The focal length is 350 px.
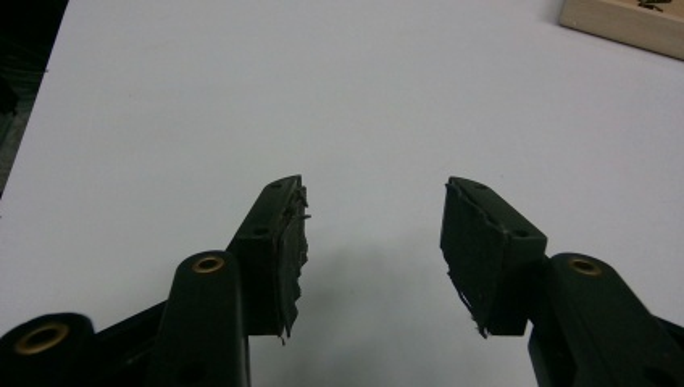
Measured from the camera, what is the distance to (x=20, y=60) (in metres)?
1.117

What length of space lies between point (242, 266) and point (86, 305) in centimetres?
11.2

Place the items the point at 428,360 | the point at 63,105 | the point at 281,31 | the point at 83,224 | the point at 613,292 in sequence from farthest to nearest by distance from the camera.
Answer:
the point at 281,31
the point at 63,105
the point at 83,224
the point at 428,360
the point at 613,292

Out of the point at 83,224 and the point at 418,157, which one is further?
the point at 418,157

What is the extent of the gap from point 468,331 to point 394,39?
9.59 inches

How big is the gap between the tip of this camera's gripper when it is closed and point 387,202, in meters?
0.076

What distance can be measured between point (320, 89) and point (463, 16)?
0.187 meters

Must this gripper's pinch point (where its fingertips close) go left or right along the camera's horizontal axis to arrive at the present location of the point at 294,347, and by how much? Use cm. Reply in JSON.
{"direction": "left", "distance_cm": 2.9}

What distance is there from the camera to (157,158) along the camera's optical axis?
7.72 inches

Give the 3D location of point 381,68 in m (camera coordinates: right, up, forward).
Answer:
(0.030, 0.097, 0.269)

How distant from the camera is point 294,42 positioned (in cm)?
28.4

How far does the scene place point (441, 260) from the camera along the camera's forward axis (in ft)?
0.551

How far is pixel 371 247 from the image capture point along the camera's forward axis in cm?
17.0

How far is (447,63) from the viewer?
28.0 cm

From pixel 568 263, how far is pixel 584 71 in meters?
0.291

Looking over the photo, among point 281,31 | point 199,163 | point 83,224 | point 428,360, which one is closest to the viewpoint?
point 428,360

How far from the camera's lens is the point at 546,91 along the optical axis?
26.6 cm

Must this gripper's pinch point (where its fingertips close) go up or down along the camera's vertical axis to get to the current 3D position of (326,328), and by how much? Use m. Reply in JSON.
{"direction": "down", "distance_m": 0.048}

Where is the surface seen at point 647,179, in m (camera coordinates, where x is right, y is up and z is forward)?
(0.187, 0.009, 0.212)

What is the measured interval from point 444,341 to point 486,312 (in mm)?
73

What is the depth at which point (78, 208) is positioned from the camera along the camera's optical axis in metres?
0.172

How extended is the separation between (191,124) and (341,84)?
0.106 meters

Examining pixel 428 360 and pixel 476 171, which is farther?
pixel 476 171

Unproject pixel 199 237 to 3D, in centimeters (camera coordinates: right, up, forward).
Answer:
(-6.8, -2.1, 16.7)

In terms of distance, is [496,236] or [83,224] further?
[83,224]

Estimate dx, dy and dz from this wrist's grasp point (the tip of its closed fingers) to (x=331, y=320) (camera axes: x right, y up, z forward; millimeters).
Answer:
(-14, -46, 33)

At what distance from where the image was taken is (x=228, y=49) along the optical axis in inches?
10.68
